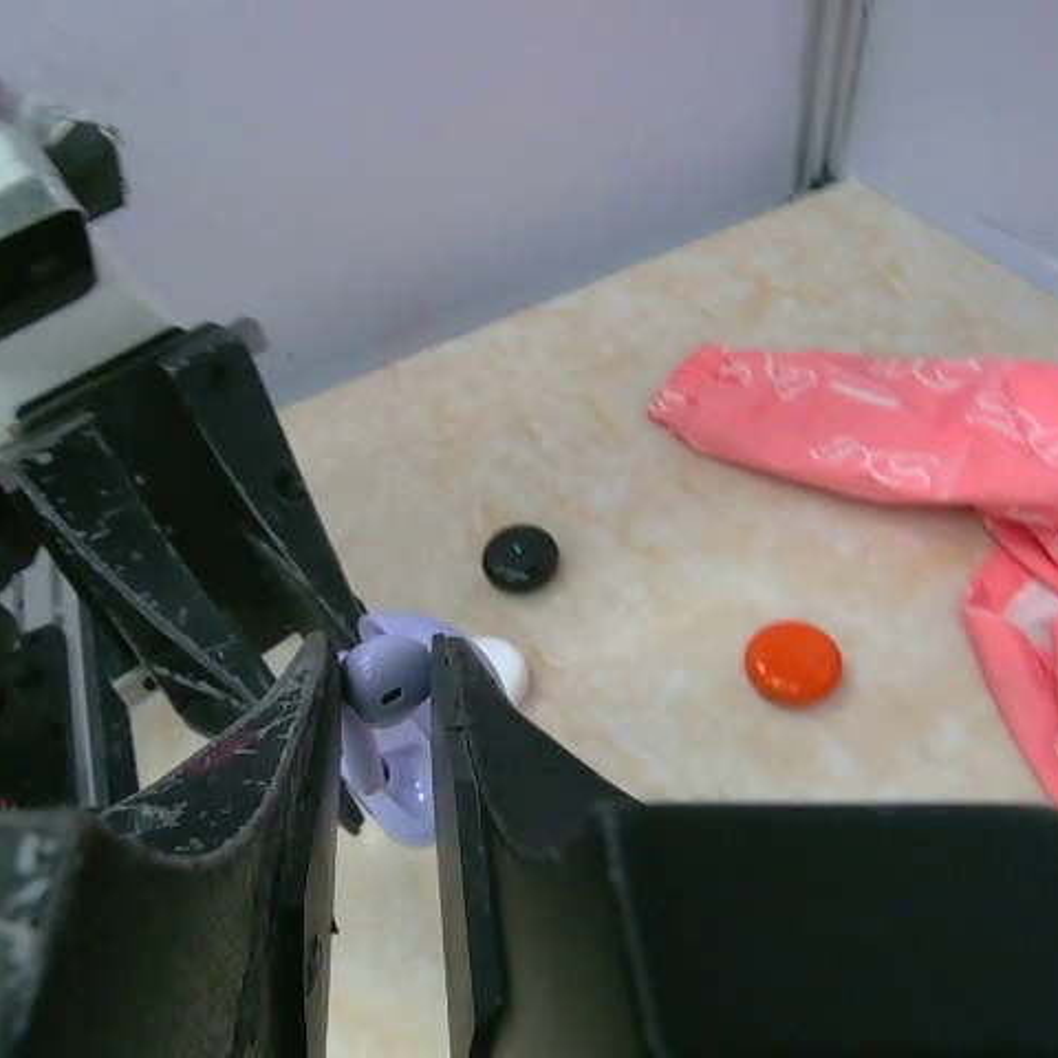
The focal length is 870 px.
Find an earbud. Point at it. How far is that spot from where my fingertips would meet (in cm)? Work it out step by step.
Where the fingertips would meet: pixel (396, 653), depth ~ 14.9 cm
Earbud: pixel (386, 671), depth ~ 14.0 cm
Forward = object depth - fingertip depth = 14.0 - 14.9 = -0.9 cm
Right of the fingertips ~ -0.1 cm
Down from the fingertips ~ 0.2 cm
Distance = sqrt(forward**2 + right**2 + down**2) = sqrt((-0.9)**2 + (-0.1)**2 + 0.2**2) = 0.9 cm
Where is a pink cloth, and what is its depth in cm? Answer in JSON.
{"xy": [1003, 439], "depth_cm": 48.2}
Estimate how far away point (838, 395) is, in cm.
55.7
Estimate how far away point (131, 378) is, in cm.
21.5
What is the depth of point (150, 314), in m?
0.227
